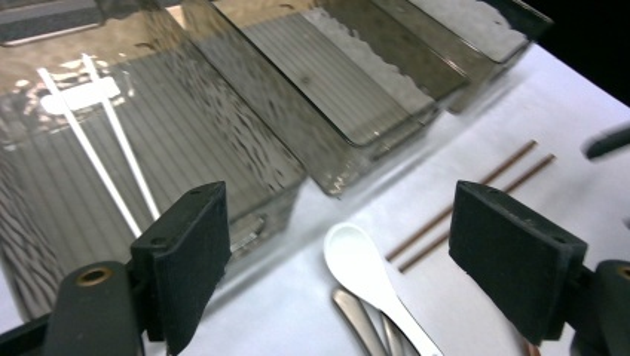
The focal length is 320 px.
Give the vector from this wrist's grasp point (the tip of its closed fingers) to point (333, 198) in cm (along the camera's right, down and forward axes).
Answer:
(0.7, 1.0, 17.4)

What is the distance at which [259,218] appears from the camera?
203 millimetres

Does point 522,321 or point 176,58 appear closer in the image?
point 522,321

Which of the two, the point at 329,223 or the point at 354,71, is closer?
the point at 329,223

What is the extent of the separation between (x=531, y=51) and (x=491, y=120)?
0.677 ft

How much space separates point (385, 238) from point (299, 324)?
102 millimetres

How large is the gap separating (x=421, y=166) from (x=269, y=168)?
0.534 ft

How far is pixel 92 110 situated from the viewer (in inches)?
11.16

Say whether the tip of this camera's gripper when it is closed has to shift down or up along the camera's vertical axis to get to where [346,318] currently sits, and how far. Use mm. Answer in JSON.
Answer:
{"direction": "down", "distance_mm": 93}

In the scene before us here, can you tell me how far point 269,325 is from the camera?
22.4 centimetres

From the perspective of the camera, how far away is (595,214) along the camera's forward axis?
1.124 ft

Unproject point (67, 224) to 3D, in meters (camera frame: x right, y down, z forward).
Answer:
(-0.178, 0.033, 0.230)

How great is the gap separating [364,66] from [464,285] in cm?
25.8

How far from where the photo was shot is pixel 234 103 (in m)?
0.243

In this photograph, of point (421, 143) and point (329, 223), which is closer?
point (329, 223)

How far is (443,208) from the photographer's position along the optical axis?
306 millimetres

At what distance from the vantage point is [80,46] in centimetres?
30.7

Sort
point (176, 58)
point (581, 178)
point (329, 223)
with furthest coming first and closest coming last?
point (581, 178), point (176, 58), point (329, 223)

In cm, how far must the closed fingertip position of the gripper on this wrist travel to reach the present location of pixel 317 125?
13.9

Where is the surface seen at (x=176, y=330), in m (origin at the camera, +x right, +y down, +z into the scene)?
(-0.029, 0.032, 0.067)

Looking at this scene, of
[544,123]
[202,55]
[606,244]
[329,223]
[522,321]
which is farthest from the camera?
[544,123]

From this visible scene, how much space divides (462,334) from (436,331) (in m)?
0.022

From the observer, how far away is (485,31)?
17.45 inches

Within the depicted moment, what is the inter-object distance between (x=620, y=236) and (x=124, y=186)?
478 mm

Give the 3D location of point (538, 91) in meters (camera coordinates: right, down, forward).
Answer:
(0.309, -0.121, 0.442)

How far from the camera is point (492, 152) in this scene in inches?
14.17

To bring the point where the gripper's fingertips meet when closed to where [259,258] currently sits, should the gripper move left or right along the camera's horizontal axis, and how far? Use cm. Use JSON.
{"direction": "left", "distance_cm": 5.2}
